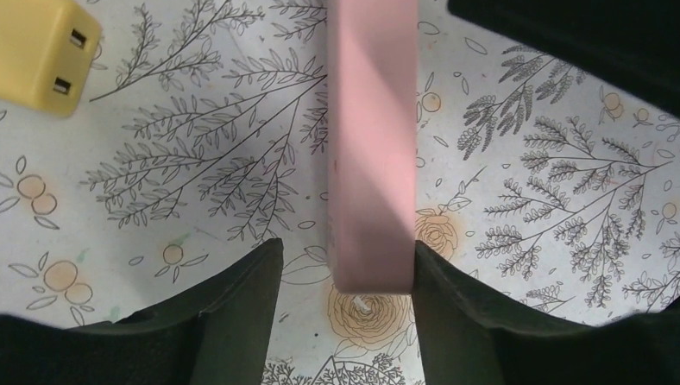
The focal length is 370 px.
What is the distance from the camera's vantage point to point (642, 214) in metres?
0.19

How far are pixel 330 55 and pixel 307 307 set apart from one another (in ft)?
0.35

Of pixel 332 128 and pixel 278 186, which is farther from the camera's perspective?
pixel 278 186

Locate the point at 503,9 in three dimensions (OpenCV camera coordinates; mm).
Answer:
(30, -33, 66)

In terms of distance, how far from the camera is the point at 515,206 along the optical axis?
0.592 ft

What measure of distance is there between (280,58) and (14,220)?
123 millimetres

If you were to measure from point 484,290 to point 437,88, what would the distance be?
0.358 feet

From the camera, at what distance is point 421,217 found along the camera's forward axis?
0.568ft

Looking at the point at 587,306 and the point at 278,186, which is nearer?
the point at 278,186

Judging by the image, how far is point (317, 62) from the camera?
0.16 meters

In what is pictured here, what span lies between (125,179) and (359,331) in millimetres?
120

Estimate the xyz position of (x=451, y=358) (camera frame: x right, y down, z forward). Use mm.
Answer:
(26, 39, 85)

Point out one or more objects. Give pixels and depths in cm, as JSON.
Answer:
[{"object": "strip", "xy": [37, 49], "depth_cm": 12.3}]

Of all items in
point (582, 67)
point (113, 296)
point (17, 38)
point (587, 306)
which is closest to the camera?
point (582, 67)

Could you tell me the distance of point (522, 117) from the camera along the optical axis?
0.18 meters

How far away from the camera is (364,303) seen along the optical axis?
170 millimetres

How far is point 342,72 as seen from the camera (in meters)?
0.13

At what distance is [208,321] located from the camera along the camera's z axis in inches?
2.90
